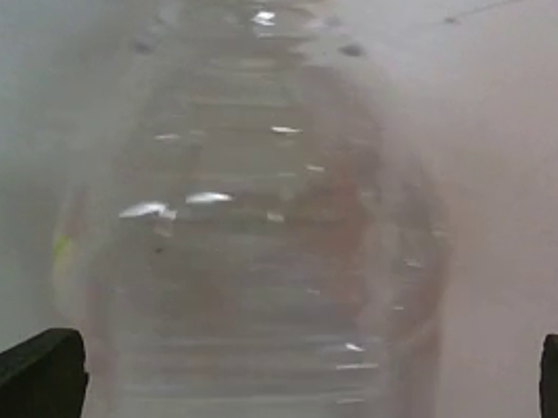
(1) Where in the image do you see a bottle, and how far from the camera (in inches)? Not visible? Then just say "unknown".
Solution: column 249, row 335, 9.6 in
